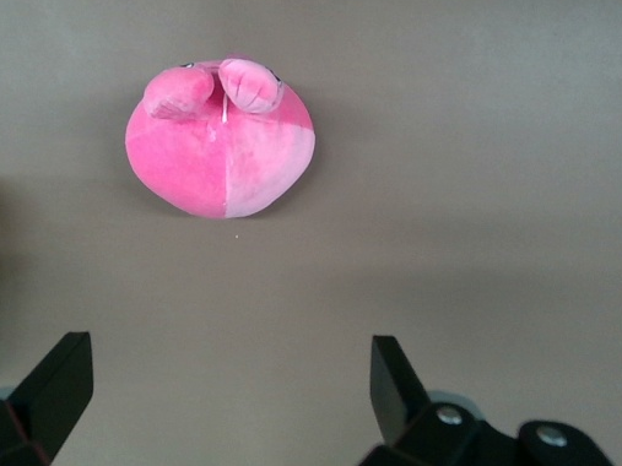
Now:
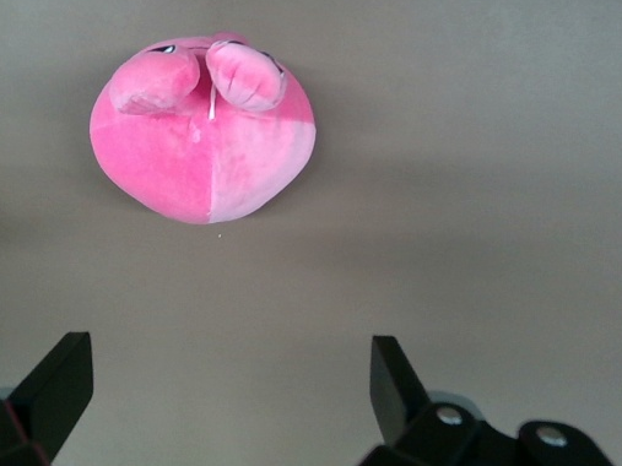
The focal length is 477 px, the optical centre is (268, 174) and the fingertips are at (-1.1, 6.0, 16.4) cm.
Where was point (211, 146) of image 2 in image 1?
[225, 143]
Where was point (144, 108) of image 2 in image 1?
[170, 111]
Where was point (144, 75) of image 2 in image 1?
[170, 84]
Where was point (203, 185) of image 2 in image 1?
[219, 178]
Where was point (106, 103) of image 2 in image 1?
[140, 113]
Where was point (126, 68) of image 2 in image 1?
[156, 80]
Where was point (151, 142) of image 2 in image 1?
[176, 144]
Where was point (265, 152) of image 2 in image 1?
[270, 150]
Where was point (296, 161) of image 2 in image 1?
[298, 161]
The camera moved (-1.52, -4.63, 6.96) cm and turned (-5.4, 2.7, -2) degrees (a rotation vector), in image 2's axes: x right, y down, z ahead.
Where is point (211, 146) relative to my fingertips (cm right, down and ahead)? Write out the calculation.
In image 1: (225, 143)
Lens distortion: small
Without the rotation = (225, 143) rotated by (5.4, -2.7, 2) degrees = (204, 95)
Parallax in y = 95 - 146 = -51 px
Pixels from centre = 95 - 174 = -79 px
Depth = (focal length * move down - pixels from centre * move ahead) / parallax = (477 * (-4.63) - (-79) * 6.96) / (-51) = (-2208.51 - (-549.84)) / (-51) = -1658.67 / (-51) = 32.5 cm
Right of the camera = (x - centre x) * depth / focal length = (211 - 268) * 32.5 / 477 = -3.9 cm
Down from the camera = (y - centre y) * depth / focal length = (146 - 174) * 32.5 / 477 = -1.9 cm
From the fingertips = (right, down, depth) - fingertips = (-3.9, -1.9, 32.5) - (-1.1, 6.0, 16.4) = (-2.8, -7.9, 16.1) cm
Would closing now pinch that exact spot? no
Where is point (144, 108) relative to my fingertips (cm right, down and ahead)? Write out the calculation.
In image 1: (170, 111)
Lens distortion: small
Without the rotation = (170, 111) rotated by (5.4, -2.7, 2) degrees = (147, 60)
Parallax in y = 60 - 108 = -48 px
Pixels from centre = 60 - 174 = -114 px
Depth = (focal length * move down - pixels from centre * move ahead) / parallax = (477 * (-4.63) - (-114) * 6.96) / (-48) = (-2208.51 - (-793.44)) / (-48) = -1415.07 / (-48) = 29.5 cm
Right of the camera = (x - centre x) * depth / focal length = (144 - 268) * 29.5 / 477 = -7.7 cm
Down from the camera = (y - centre y) * depth / focal length = (108 - 174) * 29.5 / 477 = -4.1 cm
From the fingertips = (right, down, depth) - fingertips = (-7.7, -4.1, 29.5) - (-1.1, 6.0, 16.4) = (-6.6, -10.1, 13.1) cm
Would closing now pinch that exact spot? no
